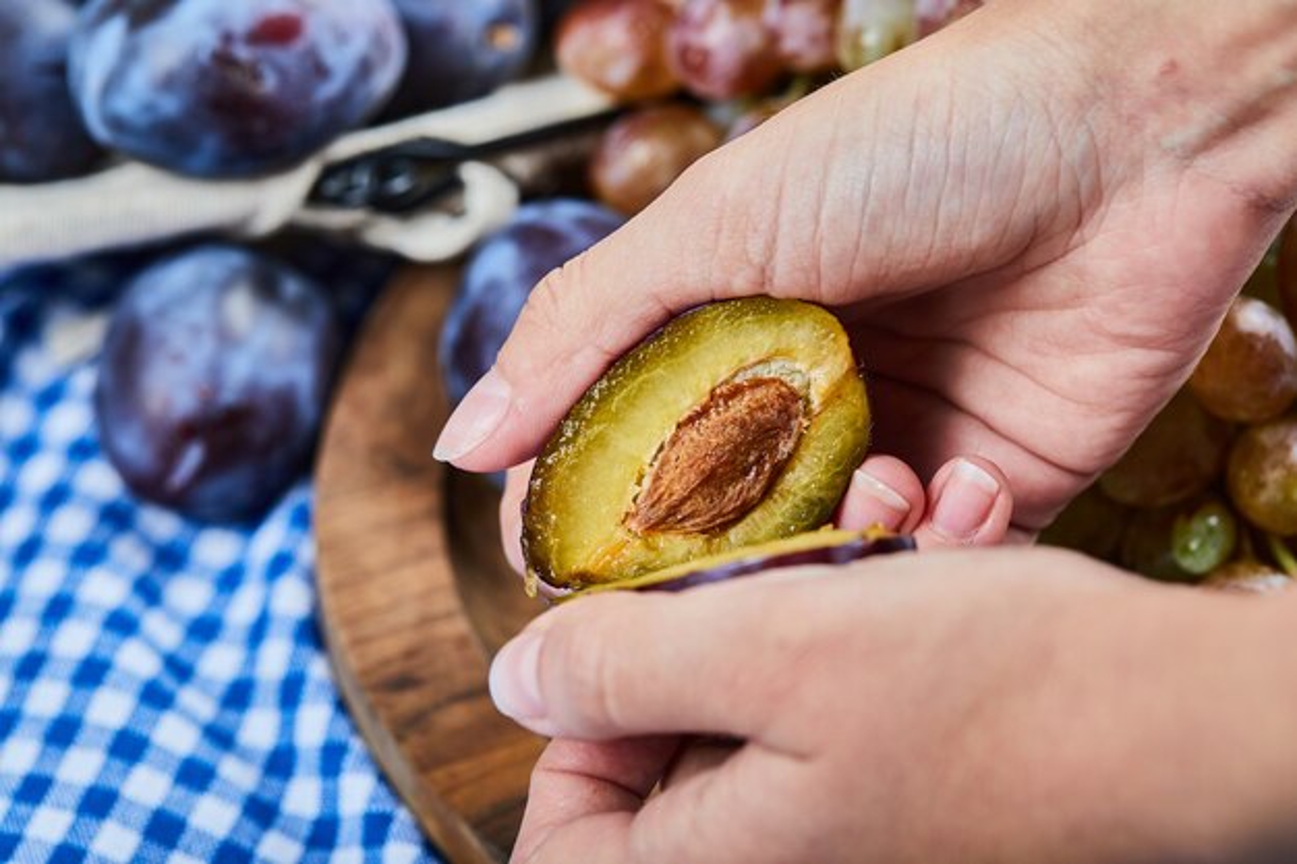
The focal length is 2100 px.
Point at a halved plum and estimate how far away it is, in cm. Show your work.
Pixel: (701, 444)
Edges: (527, 552), (850, 353)
Apparent size = sqrt((850 - 527)^2 + (552 - 353)^2) = 379 px
Actual size ≈ 5.1 cm
Distance from the camera = focal length * actual size / apparent size = 2100 * 5.1 / 379 = 28.3 cm
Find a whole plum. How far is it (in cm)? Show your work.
Pixel: (216, 382)
Edges: (181, 510), (249, 251)
Apparent size = sqrt((249 - 181)^2 + (510 - 251)^2) = 268 px
Actual size ≈ 4.8 cm
Distance from the camera = focal length * actual size / apparent size = 2100 * 4.8 / 268 = 37.6 cm
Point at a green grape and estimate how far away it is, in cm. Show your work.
Pixel: (1169, 456)
Edges: (1115, 500), (1219, 419)
Apparent size = sqrt((1219 - 1115)^2 + (500 - 419)^2) = 132 px
Actual size ≈ 2.1 cm
Distance from the camera = focal length * actual size / apparent size = 2100 * 2.1 / 132 = 33.4 cm
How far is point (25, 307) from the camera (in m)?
0.418
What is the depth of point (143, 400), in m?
0.370
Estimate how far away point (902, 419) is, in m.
0.343
